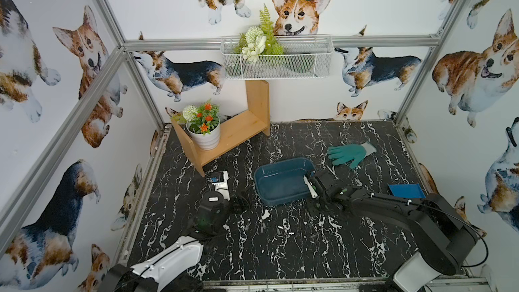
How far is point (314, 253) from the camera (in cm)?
84.7
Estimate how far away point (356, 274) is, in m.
0.808
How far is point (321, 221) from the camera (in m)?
0.922
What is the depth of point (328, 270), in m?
0.814
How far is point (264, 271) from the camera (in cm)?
81.1
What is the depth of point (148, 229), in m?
0.907
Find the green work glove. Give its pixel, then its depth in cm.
(355, 154), 110.1 cm
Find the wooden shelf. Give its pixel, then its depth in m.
(239, 127), 1.162 m
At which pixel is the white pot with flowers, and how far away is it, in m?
(202, 121), 0.944 m
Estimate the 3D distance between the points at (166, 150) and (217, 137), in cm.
29.7
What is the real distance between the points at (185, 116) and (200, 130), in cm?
8.7
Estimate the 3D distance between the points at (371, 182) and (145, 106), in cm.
103.9
